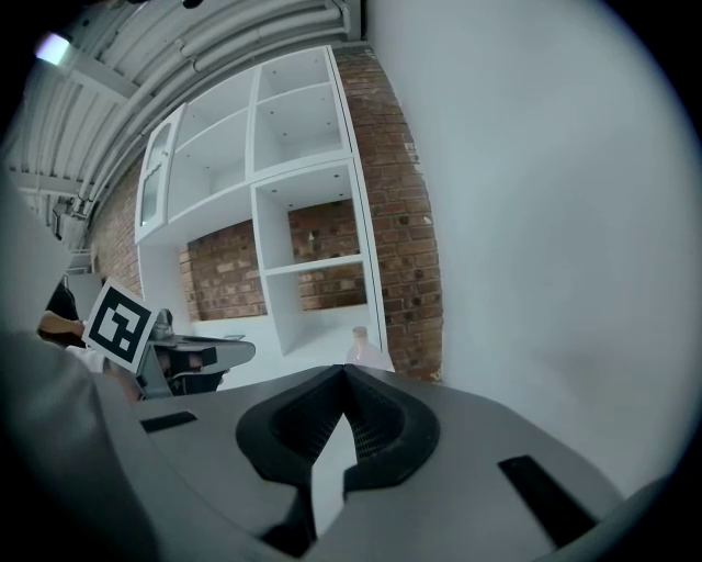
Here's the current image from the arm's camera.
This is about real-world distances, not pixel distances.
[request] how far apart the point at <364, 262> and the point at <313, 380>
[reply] I'd say 32.5 centimeters.
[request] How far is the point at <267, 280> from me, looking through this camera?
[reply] Depth: 40.5 centimeters.
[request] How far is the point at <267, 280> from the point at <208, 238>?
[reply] About 64.9 centimeters, straight-line.
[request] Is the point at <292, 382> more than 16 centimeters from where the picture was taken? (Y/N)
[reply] N
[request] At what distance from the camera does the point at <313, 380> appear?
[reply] 8.1 centimeters or so.
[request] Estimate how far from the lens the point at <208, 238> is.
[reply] Depth: 70.4 centimeters.
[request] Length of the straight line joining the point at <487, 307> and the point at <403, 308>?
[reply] Best guess: 35.2 centimeters.
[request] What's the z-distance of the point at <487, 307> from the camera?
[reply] Its depth is about 38.7 centimeters.
